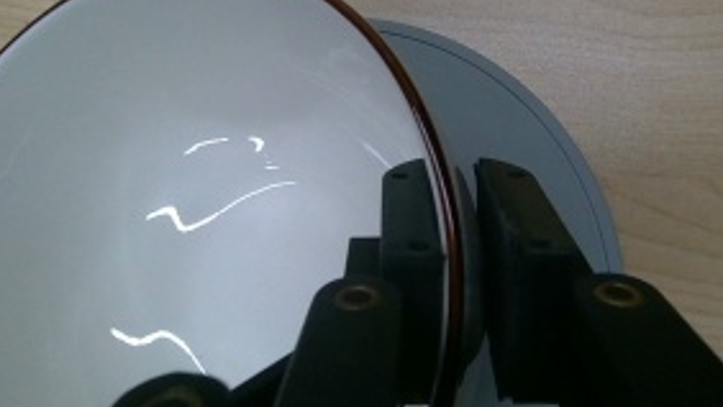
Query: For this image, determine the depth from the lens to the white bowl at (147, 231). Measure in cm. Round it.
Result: about 17 cm
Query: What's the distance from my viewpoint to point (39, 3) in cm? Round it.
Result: about 19 cm
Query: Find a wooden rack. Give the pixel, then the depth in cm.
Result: wooden rack not visible
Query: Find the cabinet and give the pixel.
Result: no cabinet in this image
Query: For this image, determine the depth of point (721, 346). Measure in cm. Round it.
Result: about 14 cm
